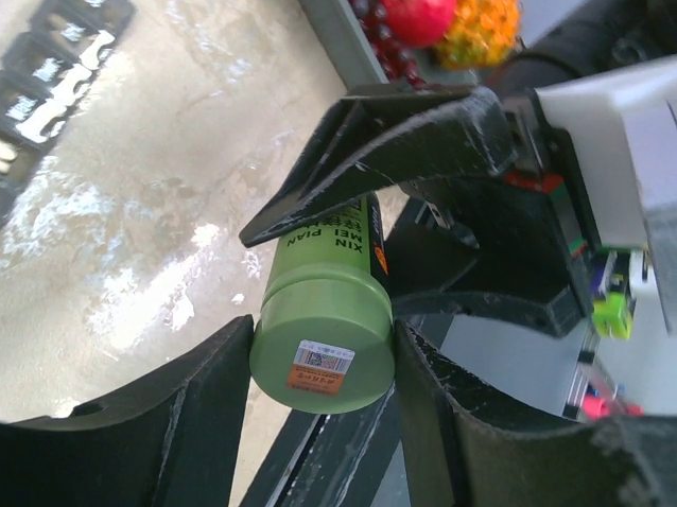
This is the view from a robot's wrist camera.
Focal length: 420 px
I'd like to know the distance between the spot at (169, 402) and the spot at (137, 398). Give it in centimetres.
0.7 cm
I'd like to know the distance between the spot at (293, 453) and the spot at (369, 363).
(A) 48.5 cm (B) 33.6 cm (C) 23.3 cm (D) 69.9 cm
B
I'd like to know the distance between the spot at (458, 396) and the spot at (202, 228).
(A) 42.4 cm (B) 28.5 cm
B
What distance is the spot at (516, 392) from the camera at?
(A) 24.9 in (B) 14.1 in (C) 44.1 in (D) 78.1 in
A
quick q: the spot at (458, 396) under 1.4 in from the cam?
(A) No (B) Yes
A
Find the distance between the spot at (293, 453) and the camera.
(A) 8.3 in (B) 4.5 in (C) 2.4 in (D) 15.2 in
D
